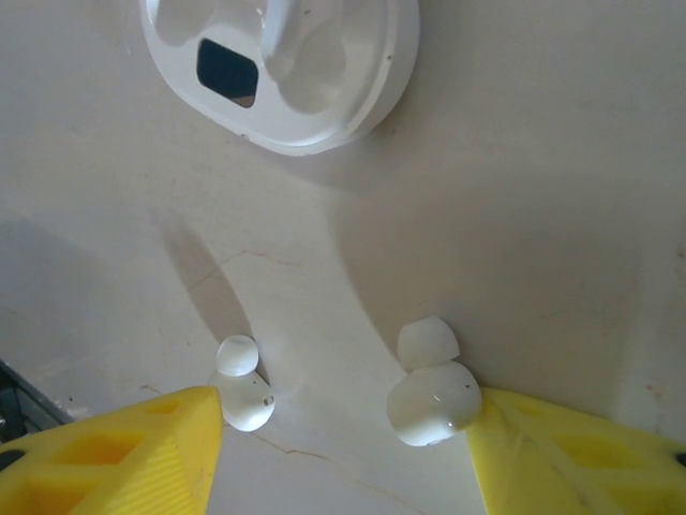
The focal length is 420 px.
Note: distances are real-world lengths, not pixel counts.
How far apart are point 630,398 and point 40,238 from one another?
0.727 feet

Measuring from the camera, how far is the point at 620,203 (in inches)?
2.58

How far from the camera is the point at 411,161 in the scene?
0.269ft

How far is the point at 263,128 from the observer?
0.076 metres

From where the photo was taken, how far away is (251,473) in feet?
0.498

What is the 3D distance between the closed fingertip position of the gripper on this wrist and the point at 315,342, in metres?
0.023

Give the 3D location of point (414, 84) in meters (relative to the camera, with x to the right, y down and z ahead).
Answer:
(0.013, -0.032, 0.077)

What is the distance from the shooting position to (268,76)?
2.81 inches

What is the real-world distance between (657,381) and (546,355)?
17mm

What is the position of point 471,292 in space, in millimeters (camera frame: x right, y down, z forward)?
(26, 7, 84)

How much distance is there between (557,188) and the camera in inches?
2.74

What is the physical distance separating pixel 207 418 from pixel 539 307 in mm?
69

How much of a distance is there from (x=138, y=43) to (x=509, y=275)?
11.2 cm

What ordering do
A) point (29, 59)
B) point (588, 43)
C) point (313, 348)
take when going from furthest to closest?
point (29, 59)
point (313, 348)
point (588, 43)

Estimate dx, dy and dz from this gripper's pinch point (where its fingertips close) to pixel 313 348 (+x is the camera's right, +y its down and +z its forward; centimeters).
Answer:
(-0.9, -0.9, 1.9)

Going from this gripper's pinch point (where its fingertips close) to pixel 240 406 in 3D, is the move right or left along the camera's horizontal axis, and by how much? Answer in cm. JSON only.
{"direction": "left", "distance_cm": 2.9}

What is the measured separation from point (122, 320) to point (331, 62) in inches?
5.73

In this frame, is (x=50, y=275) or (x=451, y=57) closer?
(x=451, y=57)

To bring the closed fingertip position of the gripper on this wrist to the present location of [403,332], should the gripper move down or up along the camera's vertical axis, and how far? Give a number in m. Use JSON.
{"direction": "up", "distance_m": 0.017}

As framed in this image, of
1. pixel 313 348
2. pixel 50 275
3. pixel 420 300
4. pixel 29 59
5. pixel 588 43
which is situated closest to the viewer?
pixel 588 43

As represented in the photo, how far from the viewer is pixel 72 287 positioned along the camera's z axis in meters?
0.185

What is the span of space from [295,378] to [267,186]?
0.055 meters

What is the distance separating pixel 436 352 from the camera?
0.088m

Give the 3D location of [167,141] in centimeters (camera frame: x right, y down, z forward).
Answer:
(-4.9, -3.3, 11.9)

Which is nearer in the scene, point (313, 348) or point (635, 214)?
point (635, 214)

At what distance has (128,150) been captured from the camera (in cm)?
13.1
